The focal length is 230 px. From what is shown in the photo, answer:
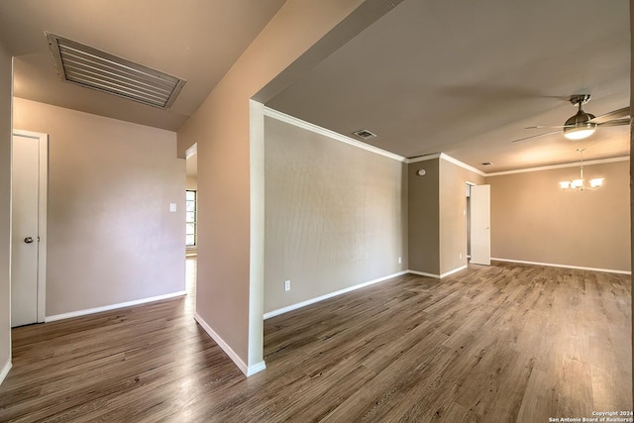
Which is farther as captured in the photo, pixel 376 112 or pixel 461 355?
pixel 376 112

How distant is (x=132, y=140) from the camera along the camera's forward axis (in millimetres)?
3127

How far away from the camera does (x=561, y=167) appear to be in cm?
555

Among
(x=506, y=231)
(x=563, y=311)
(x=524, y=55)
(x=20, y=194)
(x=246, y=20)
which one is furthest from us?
(x=506, y=231)

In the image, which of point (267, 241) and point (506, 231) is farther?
point (506, 231)

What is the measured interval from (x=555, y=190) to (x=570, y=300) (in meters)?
3.57

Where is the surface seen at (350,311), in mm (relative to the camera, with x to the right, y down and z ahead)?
(429, 1294, 2975)

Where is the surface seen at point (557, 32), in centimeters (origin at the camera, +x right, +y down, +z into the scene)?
(161, -120, 154)

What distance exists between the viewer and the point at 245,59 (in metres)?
1.77

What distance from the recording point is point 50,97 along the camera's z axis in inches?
95.9

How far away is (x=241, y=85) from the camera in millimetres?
1834

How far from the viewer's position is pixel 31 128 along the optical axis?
8.32 feet

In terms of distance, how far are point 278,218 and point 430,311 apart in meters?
2.29

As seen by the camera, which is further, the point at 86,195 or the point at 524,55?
the point at 86,195

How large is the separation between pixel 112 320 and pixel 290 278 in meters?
2.09

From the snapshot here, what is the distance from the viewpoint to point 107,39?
1609 mm

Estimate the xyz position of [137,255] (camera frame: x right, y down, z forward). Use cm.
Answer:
(-248, 60, 317)

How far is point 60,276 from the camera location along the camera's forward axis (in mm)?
2686

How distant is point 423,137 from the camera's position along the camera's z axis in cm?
360

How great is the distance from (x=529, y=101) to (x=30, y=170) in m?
5.45

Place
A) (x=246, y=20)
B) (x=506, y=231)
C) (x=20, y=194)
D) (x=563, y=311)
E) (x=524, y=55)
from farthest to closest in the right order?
(x=506, y=231) → (x=563, y=311) → (x=20, y=194) → (x=524, y=55) → (x=246, y=20)

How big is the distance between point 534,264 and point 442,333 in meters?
5.48

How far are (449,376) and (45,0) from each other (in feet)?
11.9
